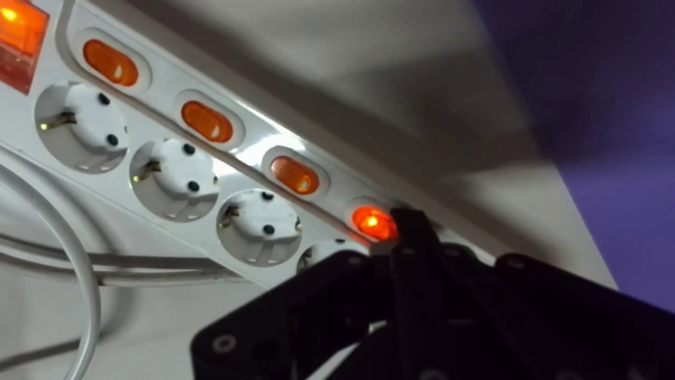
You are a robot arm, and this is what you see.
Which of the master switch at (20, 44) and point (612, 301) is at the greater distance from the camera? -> The master switch at (20, 44) is the more distant one.
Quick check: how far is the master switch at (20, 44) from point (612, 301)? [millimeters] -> Looks like 219 millimeters.
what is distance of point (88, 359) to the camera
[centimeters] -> 24.5 centimeters, roughly.
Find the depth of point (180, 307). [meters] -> Approximately 0.249 meters.
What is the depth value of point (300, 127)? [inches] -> Around 6.7 inches.
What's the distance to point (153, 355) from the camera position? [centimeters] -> 26.9 centimeters, roughly.
